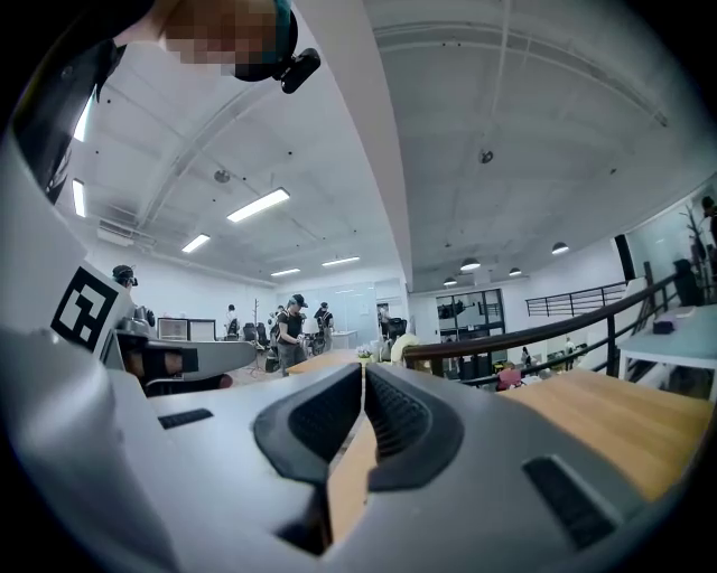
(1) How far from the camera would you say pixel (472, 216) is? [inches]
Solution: Approximately 135.9 in
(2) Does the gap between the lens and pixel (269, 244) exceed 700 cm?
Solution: No
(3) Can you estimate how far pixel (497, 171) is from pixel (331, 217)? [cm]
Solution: Approximately 353.7 cm
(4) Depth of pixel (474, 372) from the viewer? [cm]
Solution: Approximately 458.2 cm
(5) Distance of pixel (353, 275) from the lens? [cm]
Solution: Approximately 549.4 cm
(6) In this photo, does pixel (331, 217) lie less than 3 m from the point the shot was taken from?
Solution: No
